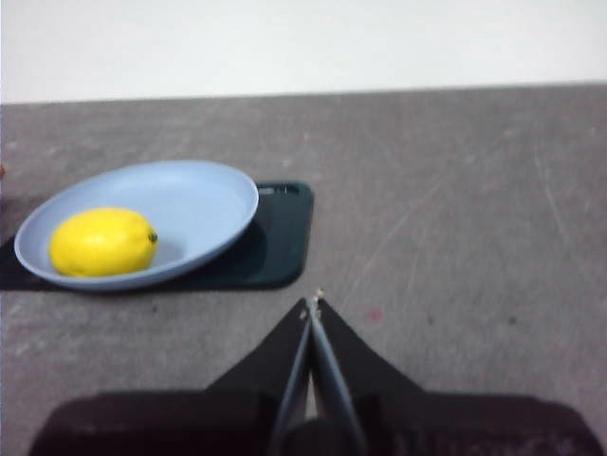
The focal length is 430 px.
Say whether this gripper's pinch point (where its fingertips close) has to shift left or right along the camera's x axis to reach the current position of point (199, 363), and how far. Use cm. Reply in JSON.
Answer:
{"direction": "left", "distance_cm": 7.2}

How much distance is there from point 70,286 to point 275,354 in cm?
26.7

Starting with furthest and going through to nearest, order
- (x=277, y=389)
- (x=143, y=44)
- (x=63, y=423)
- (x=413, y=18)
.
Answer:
1. (x=143, y=44)
2. (x=413, y=18)
3. (x=277, y=389)
4. (x=63, y=423)

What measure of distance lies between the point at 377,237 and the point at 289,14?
0.47m

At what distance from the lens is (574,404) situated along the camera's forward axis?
0.766ft

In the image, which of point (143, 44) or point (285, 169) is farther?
point (143, 44)

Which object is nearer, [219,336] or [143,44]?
[219,336]

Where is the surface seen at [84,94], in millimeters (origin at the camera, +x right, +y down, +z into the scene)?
(-407, -238, 773)

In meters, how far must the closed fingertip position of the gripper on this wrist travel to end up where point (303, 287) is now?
0.20

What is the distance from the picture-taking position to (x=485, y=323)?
0.936 ft

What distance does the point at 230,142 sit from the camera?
1.895 feet

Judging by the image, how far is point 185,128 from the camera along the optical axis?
0.63 m

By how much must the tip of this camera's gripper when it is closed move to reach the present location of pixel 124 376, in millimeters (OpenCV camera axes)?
(-117, 64, 145)

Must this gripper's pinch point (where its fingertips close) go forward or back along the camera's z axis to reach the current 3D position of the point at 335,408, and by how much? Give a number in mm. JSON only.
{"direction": "back", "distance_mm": 32}

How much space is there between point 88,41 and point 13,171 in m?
0.31

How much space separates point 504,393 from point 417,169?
0.928ft

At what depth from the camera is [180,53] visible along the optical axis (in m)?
0.72

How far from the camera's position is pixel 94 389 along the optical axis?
26.2cm

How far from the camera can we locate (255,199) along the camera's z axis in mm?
378

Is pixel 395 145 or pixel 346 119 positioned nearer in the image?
pixel 395 145

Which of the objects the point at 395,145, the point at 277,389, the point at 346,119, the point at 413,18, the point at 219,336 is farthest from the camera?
the point at 413,18

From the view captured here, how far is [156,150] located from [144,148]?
0.067ft

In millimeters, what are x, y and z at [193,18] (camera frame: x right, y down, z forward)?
(-191, -336, 694)

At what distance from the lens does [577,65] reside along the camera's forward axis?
692 millimetres

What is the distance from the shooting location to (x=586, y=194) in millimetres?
410

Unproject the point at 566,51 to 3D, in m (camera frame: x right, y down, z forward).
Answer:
(0.406, -0.278, 0.682)

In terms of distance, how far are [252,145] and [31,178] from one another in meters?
0.27
